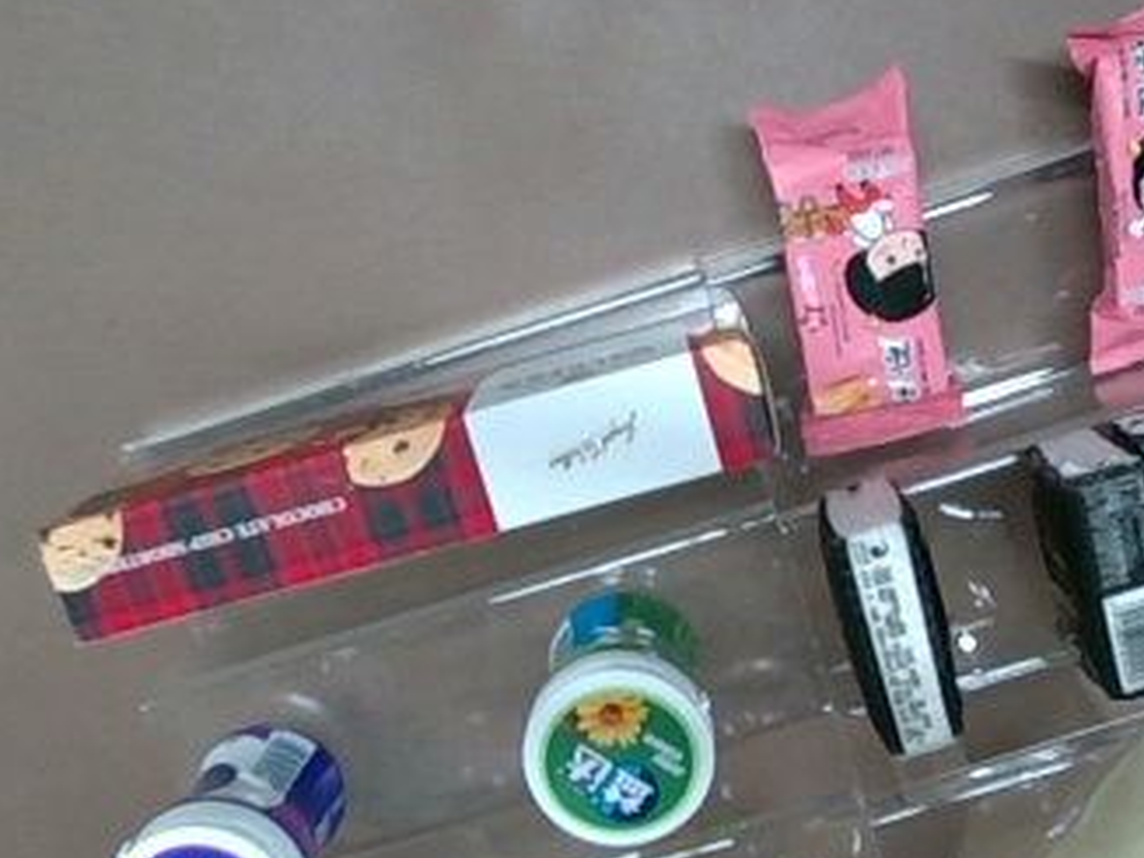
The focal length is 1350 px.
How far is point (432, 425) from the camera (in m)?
0.422
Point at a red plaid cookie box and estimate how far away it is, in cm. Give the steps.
Location: (617, 418)
Opposite edges: (45, 572), (765, 379)
Size in pixels = √((765 − 45)² + (572 − 379)²) = 745 px
Physical size ≈ 23.8 cm
Depth = focal length × physical size / size in pixels = 1350 × 23.8 / 745 = 43.1 cm
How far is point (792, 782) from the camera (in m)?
0.540
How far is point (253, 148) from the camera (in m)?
0.512
